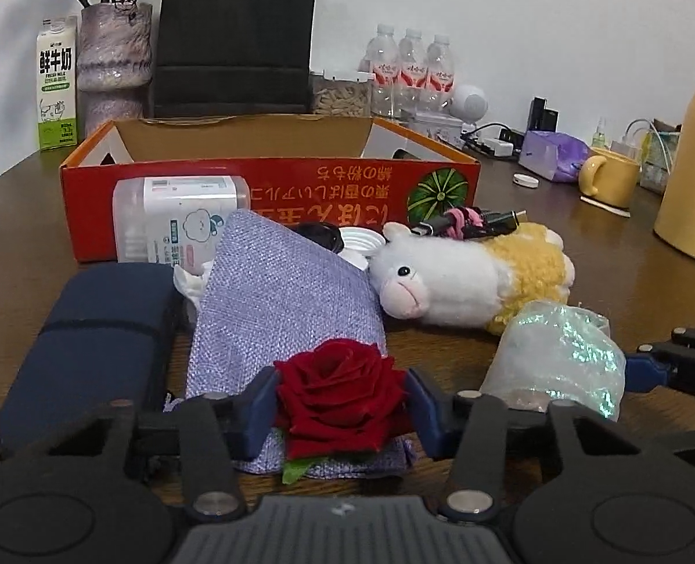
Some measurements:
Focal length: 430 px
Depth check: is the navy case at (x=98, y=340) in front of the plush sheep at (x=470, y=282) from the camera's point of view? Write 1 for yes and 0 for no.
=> 1
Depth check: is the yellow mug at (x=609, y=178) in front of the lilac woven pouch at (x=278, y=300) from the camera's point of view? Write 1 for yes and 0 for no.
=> 0
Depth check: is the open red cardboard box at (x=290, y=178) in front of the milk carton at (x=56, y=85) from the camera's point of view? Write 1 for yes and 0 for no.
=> 1
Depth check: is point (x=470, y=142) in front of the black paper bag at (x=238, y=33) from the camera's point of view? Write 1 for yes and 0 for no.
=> 0
